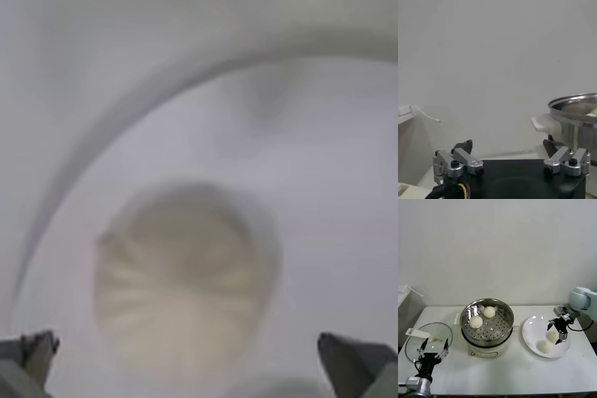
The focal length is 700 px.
How far into the scene is the spot at (108, 199), counting from the camera (cm)? No need to be exact.

34 cm

Along the viewing direction, how far away is the spot at (244, 90) (cm)? No need to be exact.

35 cm

How far back from the lens is the spot at (7, 189) (cm)? No need to be exact.

35 cm

